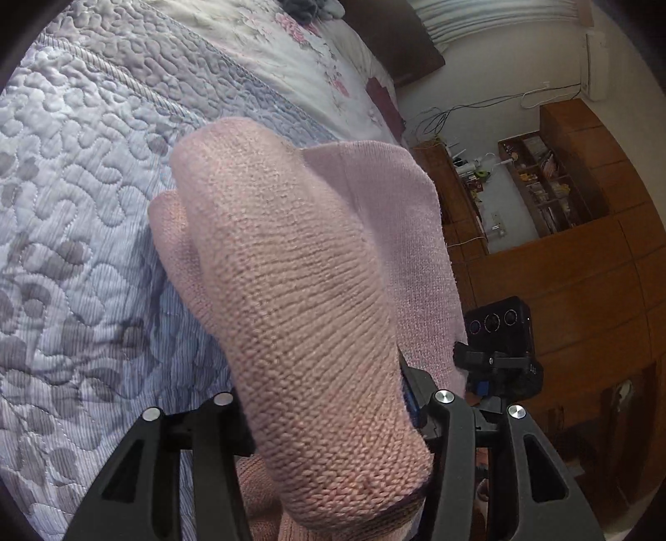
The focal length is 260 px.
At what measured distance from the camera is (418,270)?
5.79 inches

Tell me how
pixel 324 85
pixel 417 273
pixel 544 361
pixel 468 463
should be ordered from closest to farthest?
pixel 468 463 → pixel 417 273 → pixel 324 85 → pixel 544 361

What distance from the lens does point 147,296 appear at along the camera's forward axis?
126 mm

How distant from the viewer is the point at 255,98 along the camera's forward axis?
10.79 inches

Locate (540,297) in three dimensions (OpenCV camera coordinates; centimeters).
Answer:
(141.1, 9.4, 131.6)

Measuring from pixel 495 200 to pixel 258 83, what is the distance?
2.52 meters

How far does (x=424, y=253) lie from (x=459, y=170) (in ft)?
7.26

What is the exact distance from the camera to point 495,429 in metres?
0.06

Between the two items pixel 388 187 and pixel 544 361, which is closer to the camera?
pixel 388 187

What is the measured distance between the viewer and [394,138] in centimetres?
105.6

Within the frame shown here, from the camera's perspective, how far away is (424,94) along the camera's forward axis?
150.7 cm

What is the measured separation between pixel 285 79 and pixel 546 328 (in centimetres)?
188.8

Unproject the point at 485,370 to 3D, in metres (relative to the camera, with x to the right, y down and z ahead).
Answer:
(0.121, 0.069, 0.170)

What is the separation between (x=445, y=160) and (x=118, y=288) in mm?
2317

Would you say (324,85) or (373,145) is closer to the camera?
(373,145)

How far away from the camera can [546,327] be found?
4.118 ft

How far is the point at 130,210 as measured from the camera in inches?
4.80

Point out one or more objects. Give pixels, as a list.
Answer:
- grey quilted bedspread (83, 207)
- pink knitted sweater (300, 291)
- floral sheet (271, 45)
